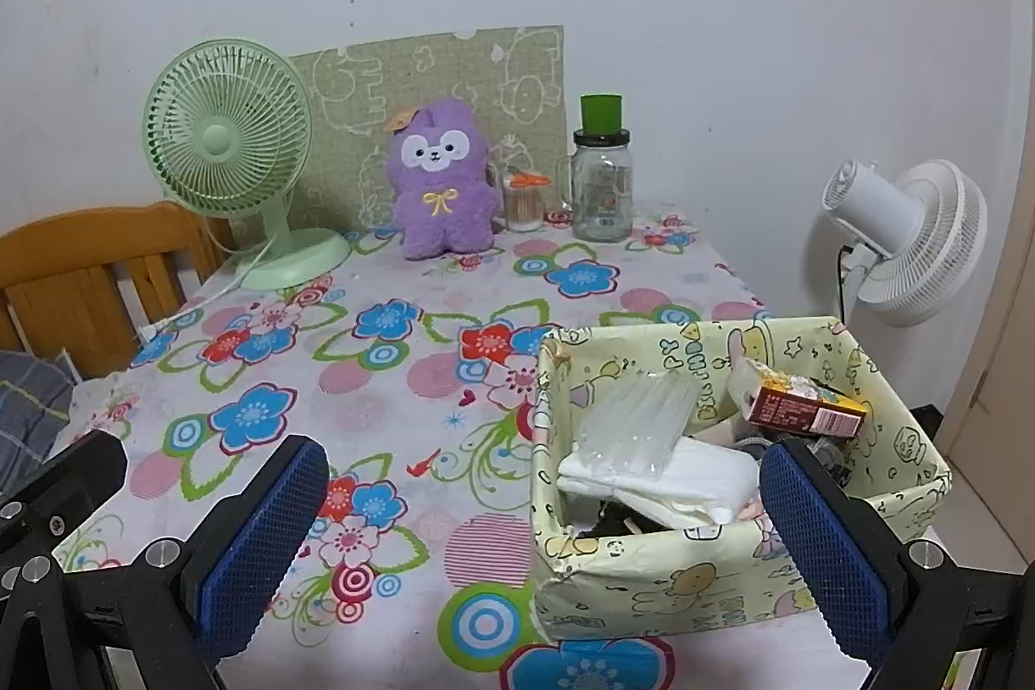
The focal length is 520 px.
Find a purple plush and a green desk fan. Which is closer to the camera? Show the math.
Purple plush: at (436, 164), depth ~ 65.2 cm
Green desk fan: at (229, 111), depth ~ 47.5 cm
Compare the depths: 47.5 < 65.2
Closer to the camera: green desk fan
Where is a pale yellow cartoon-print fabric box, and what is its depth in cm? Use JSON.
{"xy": [704, 578], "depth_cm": 18.0}
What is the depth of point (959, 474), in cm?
104.3
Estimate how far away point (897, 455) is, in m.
0.218
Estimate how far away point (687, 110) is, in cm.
75.4
